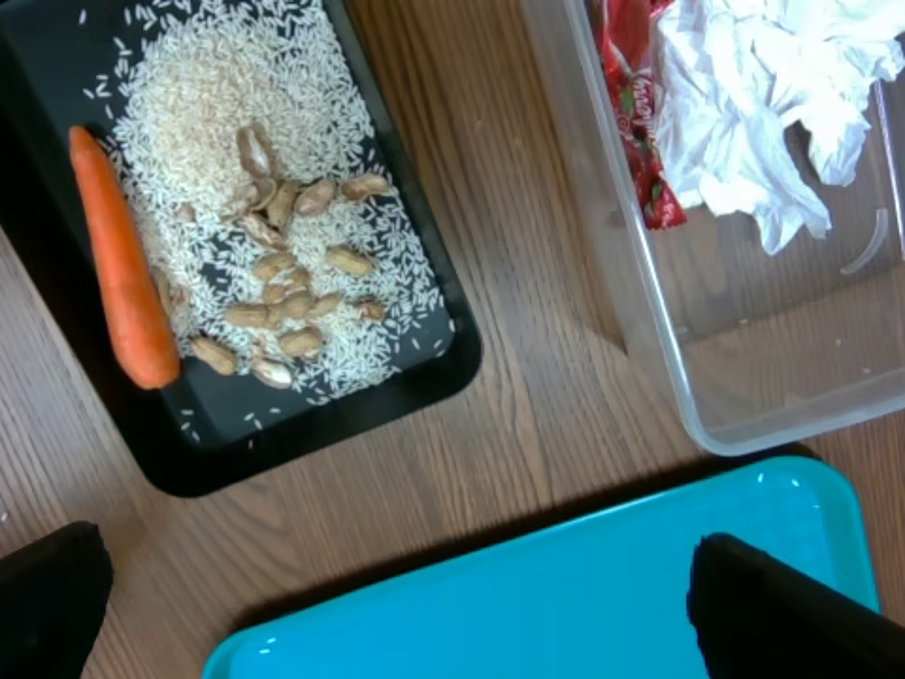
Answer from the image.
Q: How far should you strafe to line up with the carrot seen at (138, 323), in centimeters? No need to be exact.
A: 13 centimeters left.
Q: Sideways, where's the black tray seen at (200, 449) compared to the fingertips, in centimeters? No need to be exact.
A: 12 centimeters left.
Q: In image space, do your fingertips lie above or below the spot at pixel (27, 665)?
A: Above.
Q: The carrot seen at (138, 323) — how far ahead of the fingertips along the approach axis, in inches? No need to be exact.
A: 8 inches.
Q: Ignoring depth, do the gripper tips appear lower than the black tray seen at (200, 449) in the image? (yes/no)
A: Yes.
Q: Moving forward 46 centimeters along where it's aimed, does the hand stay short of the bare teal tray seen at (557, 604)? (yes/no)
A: No.
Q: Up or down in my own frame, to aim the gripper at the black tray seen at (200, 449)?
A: Down.
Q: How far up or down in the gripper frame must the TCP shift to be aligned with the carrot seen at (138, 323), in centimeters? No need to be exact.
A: 6 centimeters down.
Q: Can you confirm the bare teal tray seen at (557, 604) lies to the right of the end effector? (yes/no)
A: Yes.
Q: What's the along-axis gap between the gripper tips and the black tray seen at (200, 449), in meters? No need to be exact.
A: 0.22 meters.
